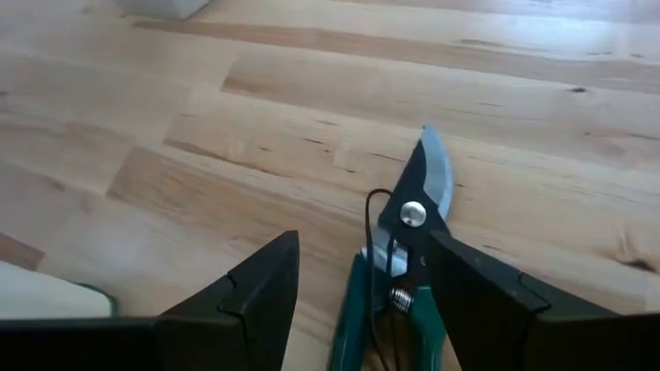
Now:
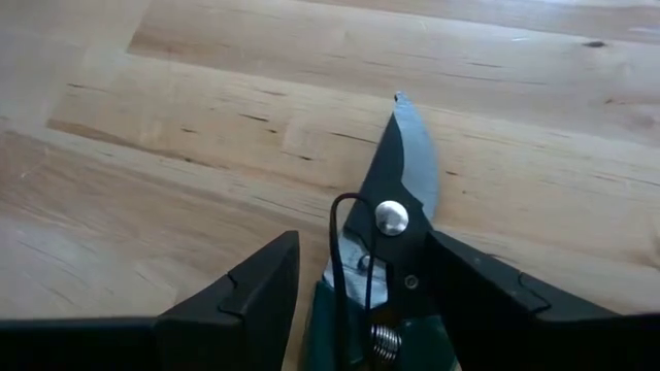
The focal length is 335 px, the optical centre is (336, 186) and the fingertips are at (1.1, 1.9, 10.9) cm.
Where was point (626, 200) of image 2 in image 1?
[597, 209]
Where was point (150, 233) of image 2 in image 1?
[233, 222]
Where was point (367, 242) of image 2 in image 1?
[394, 231]
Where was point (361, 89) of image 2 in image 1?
[395, 121]
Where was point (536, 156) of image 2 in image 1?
[527, 174]
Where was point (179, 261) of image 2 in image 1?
[254, 242]
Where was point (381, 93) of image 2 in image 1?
[410, 124]
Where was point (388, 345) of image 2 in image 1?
[403, 302]
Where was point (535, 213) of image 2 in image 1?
[525, 217]
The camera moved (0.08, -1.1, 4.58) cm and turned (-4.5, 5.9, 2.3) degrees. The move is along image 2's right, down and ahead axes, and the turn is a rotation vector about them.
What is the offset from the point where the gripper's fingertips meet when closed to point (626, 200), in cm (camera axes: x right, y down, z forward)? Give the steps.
In image 1: (597, 209)
Lens distortion: small
With the camera's turn undone = (597, 209) rotated by (4.5, -5.9, -2.3) degrees = (545, 173)
Disparity in x = 545 - 626 = -81 px
Pixels from centre = 545 - 336 = 209 px
Depth = (focal length · move right - pixels from centre · move ahead) / disparity = (335 · 0.08 - 209 · 4.58) / (-81) = (26.8 - 957.22) / (-81) = -930.42 / (-81) = 11.5 cm
Right of the camera = (x - centre x) · depth / focal length = (626 - 336) · 11.5 / 335 = 10.0 cm
Down from the camera = (y - centre y) · depth / focal length = (200 - 186) · 11.5 / 335 = 0.5 cm
From the fingertips = (right, down, depth) - fingertips = (10.0, 0.5, 11.5) - (1.1, 1.9, 10.9) = (8.9, -1.4, 0.6) cm
If I closed now, would that point be between the fingertips? no
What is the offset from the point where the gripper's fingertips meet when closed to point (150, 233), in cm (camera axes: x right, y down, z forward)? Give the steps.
In image 1: (233, 222)
Lens distortion: small
With the camera's turn undone = (233, 222) rotated by (4.5, -5.9, -2.3) degrees = (196, 201)
Disparity in x = 196 - 150 = 46 px
Pixels from centre = 196 - 336 = -140 px
Depth = (focal length · move right - pixels from centre · move ahead) / disparity = (335 · 0.08 - (-140) · 4.58) / 46 = (26.8 - (-641.2)) / 46 = 668 / 46 = 14.5 cm
Right of the camera ≈ -8.2 cm
Down from the camera ≈ 2.1 cm
From the fingertips = (right, down, depth) - fingertips = (-8.2, 2.1, 14.5) - (1.1, 1.9, 10.9) = (-9.3, 0.2, 3.6) cm
If I closed now, would that point be between the fingertips? no
